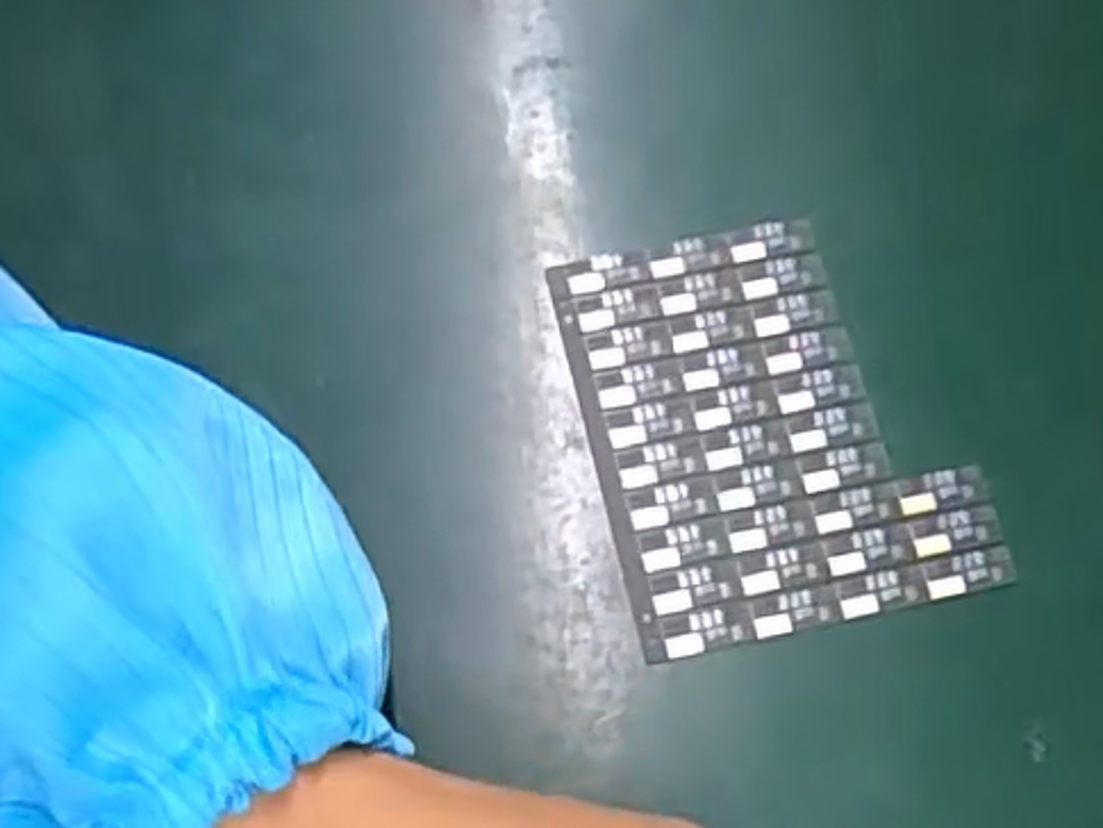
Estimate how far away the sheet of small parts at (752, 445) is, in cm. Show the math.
Endpoints: (728, 233), (832, 626)
Physical span ≈ 9.3 cm
Span in the image = √((832 − 728)² + (626 − 233)²) = 407 px
Focal length ≈ 1310 px
Distance = focal length × physical span ÷ span in the image = 1310 × 9.3 ÷ 407 = 29.9 cm
